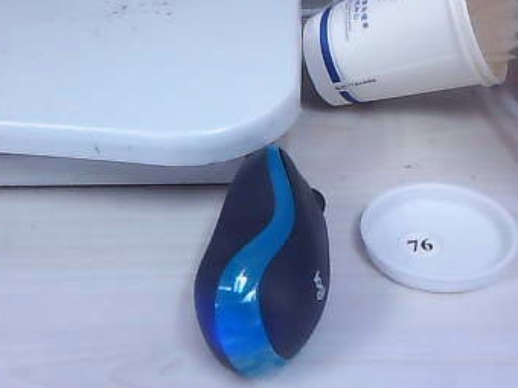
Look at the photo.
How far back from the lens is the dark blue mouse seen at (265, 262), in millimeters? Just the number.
245
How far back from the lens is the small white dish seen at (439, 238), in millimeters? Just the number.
318
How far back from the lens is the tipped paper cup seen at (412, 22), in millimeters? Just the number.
346
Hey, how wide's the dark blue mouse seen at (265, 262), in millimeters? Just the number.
48
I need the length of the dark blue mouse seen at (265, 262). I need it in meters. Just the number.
0.081
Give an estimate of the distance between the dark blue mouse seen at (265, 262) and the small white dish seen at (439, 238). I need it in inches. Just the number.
4.3
